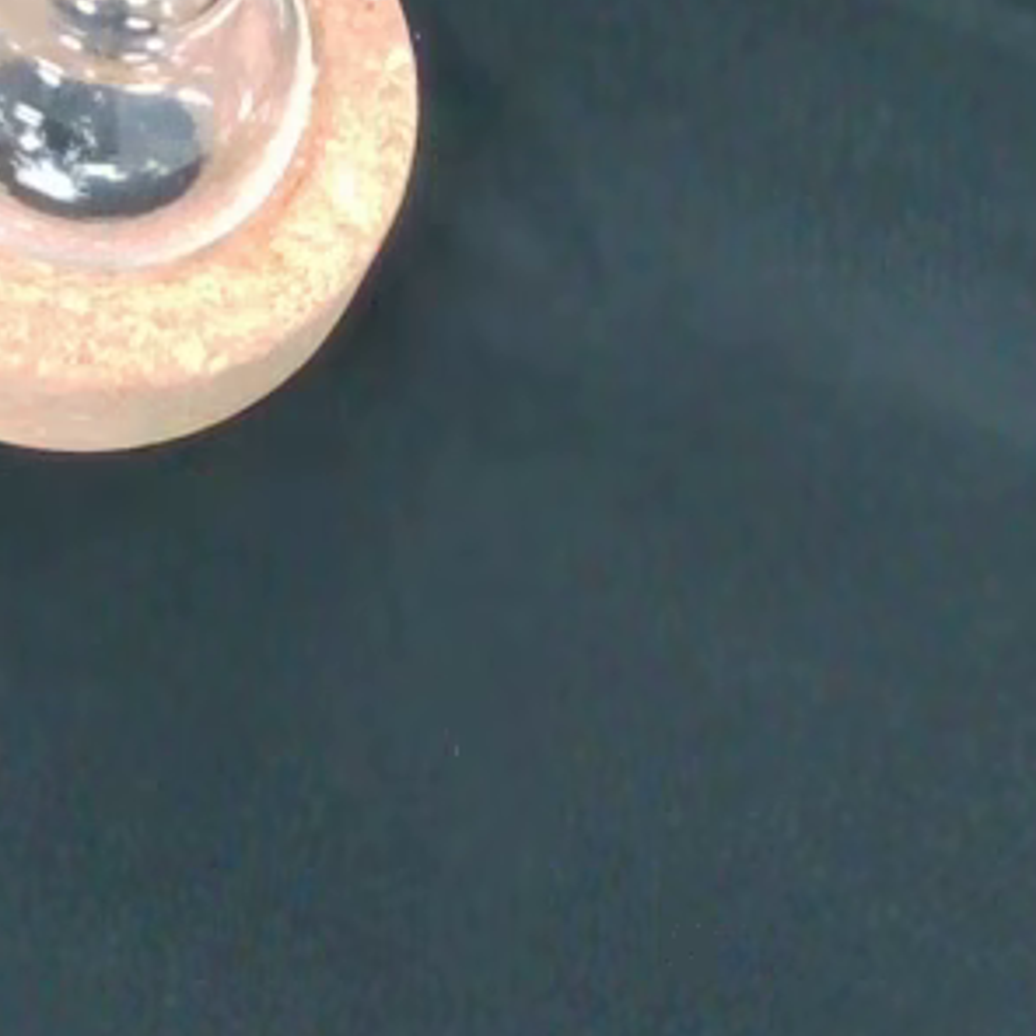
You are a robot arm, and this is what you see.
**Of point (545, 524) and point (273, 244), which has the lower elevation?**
point (545, 524)

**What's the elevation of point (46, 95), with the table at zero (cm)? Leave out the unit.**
4.1

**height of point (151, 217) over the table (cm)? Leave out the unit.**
2.9

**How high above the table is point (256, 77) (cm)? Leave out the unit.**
3.7

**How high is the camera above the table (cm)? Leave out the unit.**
26.7

